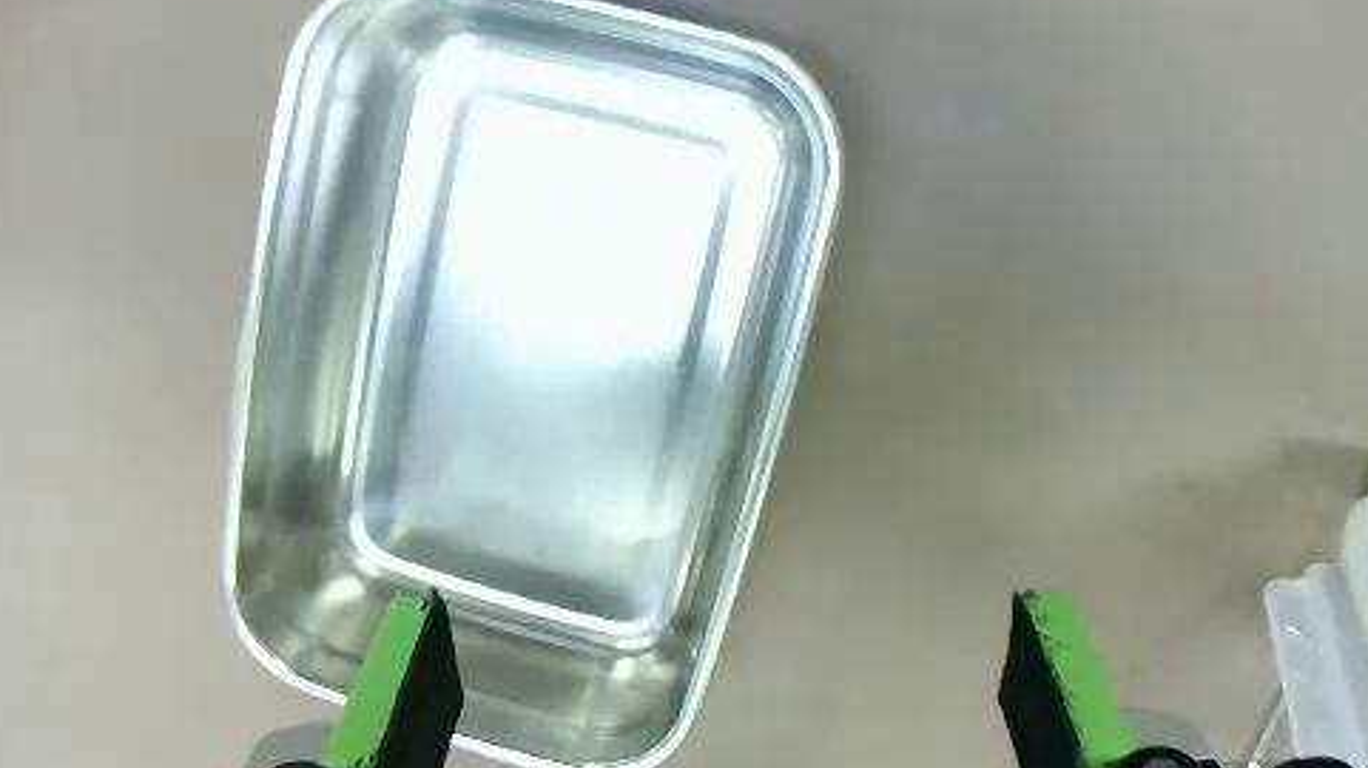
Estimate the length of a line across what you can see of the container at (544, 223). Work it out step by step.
Actual span: about 13.7 cm
Edge pixels: (249, 308), (780, 434)
Span in pixels = sqrt((780 - 249)^2 + (434 - 308)^2) = 546 px
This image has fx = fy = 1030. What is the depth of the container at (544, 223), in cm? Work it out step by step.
Depth = focal length * actual span / span in pixels = 1030 * 13.7 / 546 = 25.8 cm
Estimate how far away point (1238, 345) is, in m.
0.256
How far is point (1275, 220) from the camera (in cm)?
24.9
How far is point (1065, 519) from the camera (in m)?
0.272
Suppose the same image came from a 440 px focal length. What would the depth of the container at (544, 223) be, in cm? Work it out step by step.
Depth = focal length * actual span / span in pixels = 440 * 13.7 / 546 = 11.0 cm
